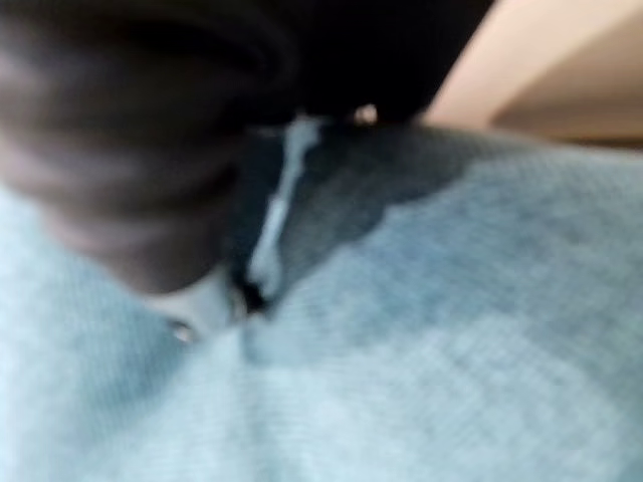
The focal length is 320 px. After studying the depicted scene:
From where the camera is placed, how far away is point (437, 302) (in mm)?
94

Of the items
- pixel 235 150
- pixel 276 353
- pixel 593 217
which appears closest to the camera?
pixel 235 150

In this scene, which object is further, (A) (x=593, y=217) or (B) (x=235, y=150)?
(A) (x=593, y=217)

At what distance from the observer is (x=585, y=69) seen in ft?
0.508

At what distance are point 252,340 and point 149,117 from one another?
0.088 m

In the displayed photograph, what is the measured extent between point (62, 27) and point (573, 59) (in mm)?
210

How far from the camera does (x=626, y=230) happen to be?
84 millimetres

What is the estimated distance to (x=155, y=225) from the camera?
6.6cm

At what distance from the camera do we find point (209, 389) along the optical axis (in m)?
0.118

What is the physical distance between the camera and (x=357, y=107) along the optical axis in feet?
0.298

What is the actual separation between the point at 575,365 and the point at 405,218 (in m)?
0.058

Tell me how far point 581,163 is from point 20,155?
0.132m

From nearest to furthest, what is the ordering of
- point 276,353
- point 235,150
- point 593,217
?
point 235,150
point 593,217
point 276,353

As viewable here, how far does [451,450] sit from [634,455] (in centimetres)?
4.0

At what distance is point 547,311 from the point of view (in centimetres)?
8.3

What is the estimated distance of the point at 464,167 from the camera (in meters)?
0.100

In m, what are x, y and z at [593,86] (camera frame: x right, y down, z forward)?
(0.144, -0.085, 0.157)

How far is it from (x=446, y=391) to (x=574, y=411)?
29 mm

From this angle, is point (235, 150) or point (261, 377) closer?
point (235, 150)

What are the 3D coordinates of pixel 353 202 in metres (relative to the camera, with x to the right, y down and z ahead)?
(0.016, -0.019, 0.110)

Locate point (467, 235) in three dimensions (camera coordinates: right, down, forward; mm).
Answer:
(48, -6, 96)

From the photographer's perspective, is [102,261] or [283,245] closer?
[102,261]

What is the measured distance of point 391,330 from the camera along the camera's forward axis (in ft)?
0.318
